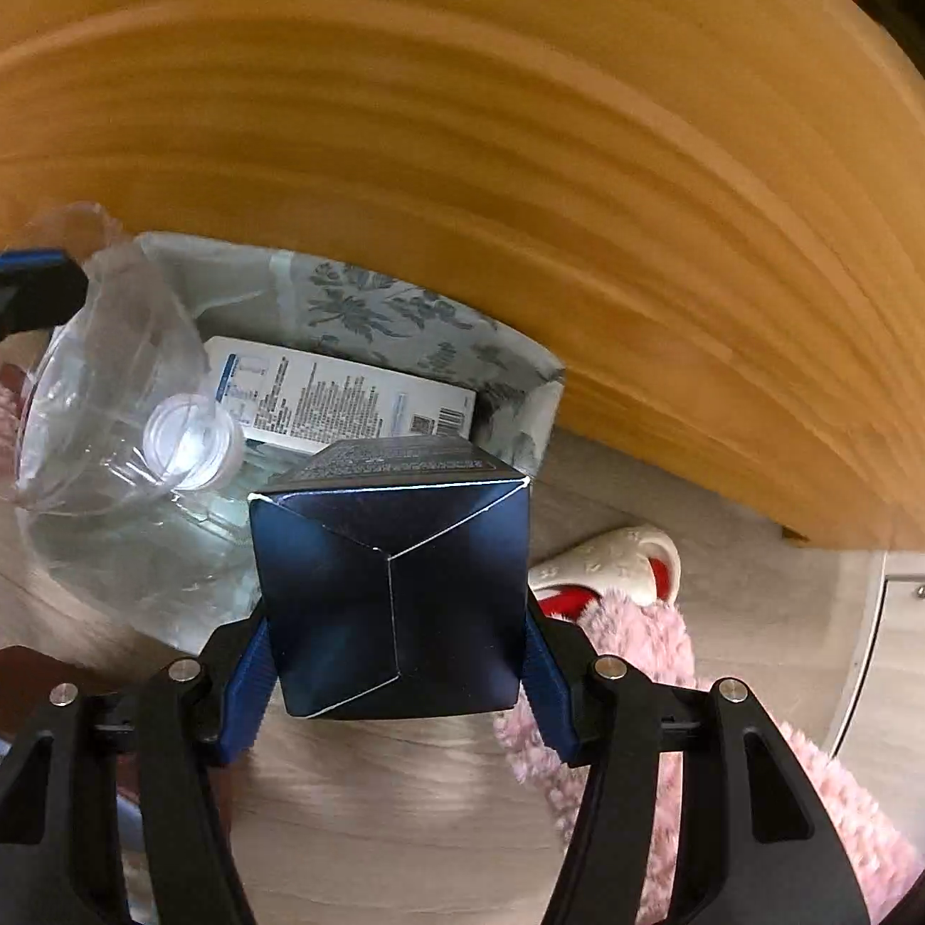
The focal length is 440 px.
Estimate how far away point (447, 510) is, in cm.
8.5
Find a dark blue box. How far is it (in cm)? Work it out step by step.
Location: (392, 551)
Endpoints: (260, 584), (527, 571)
Apparent span = sqrt((527 - 260)^2 + (584 - 571)^2) = 267 px
True span ≈ 5.6 cm
Depth = focal length * true span / apparent span = 440 * 5.6 / 267 = 9.2 cm
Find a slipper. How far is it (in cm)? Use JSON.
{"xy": [633, 560], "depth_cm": 34.8}
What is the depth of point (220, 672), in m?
0.073
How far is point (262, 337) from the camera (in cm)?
27.5
